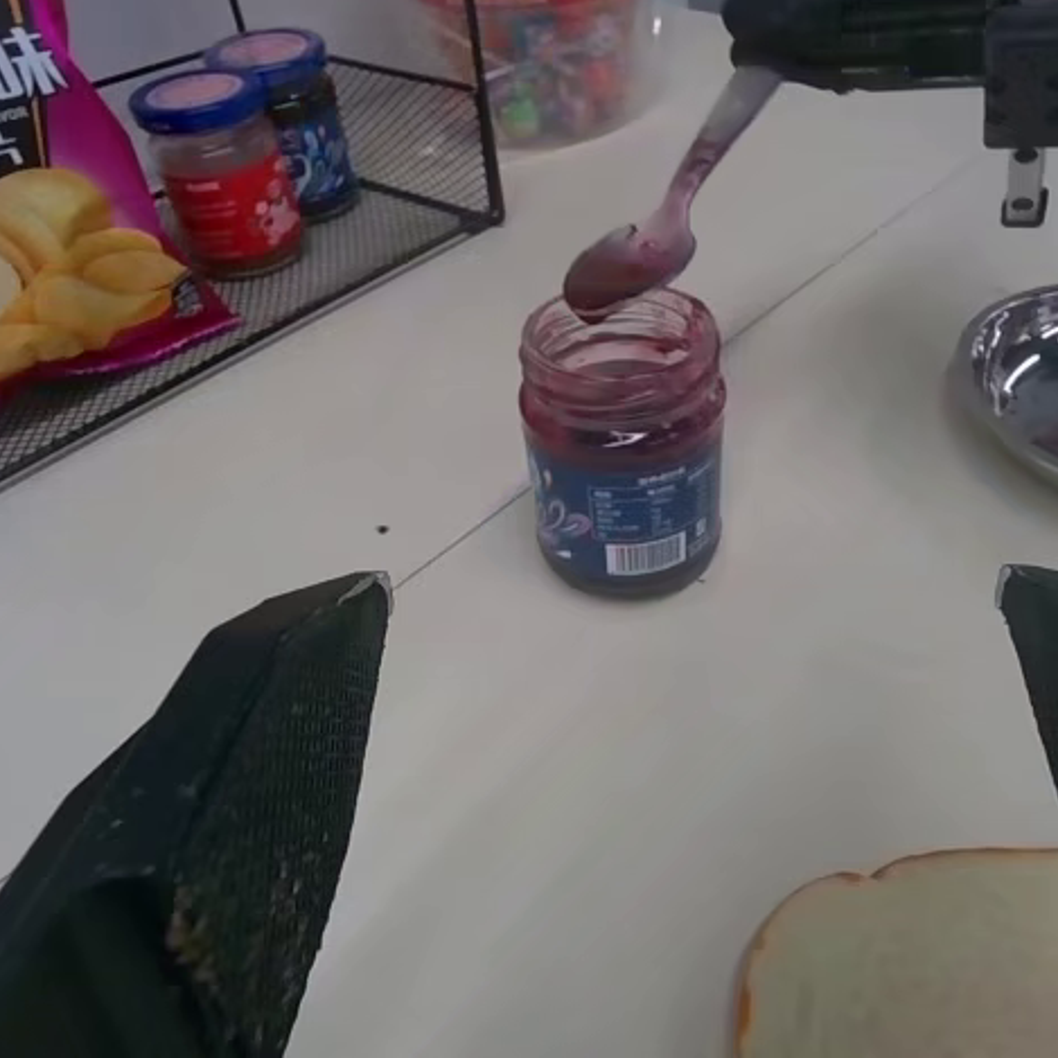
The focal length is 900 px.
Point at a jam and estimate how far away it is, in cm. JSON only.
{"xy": [626, 436], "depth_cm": 22.9}
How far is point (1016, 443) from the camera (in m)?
0.288
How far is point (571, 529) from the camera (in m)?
0.254
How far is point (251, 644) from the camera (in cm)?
7.3
